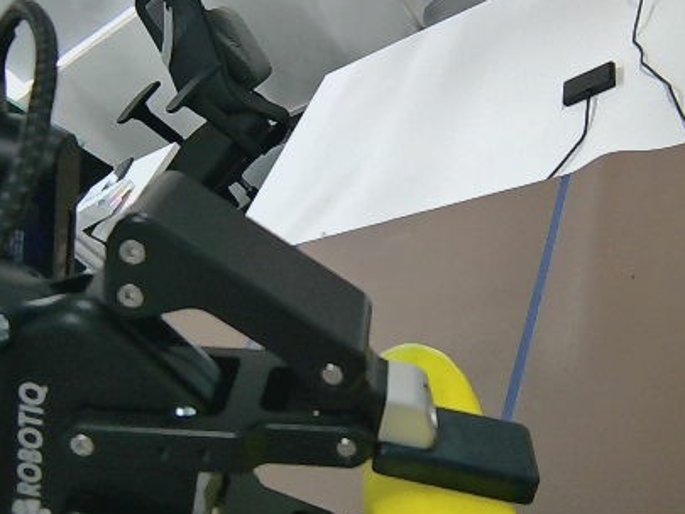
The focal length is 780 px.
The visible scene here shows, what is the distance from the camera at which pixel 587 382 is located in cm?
59.9

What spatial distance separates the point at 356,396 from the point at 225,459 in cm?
3.2

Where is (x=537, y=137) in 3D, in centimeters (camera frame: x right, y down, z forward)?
(26.4, -16.2, 105.1)

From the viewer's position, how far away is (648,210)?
0.678 m

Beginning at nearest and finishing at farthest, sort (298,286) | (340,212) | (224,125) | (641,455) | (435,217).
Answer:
(298,286)
(641,455)
(435,217)
(340,212)
(224,125)

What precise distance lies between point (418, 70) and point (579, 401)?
0.961 m

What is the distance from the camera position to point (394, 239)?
91.1 cm

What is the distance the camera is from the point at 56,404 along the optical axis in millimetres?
176

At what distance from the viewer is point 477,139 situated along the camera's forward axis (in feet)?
3.760

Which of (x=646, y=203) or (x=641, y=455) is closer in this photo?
(x=641, y=455)

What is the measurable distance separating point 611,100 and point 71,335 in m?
0.950

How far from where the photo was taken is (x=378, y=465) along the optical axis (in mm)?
181

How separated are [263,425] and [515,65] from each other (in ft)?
3.751

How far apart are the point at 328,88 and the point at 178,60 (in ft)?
4.605

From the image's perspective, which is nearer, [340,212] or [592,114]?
[592,114]

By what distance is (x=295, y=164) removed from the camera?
4.962 ft

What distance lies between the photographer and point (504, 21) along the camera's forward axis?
1.347m

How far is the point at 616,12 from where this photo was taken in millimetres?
1133

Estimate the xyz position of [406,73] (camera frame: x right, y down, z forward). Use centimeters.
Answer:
(12.2, -34.7, 146.6)

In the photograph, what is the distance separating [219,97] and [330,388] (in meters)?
2.745

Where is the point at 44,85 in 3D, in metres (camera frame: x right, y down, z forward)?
(-0.066, -0.038, 0.174)

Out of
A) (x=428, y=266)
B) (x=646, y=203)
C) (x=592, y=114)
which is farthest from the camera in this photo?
(x=592, y=114)

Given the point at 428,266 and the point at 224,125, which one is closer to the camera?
the point at 428,266
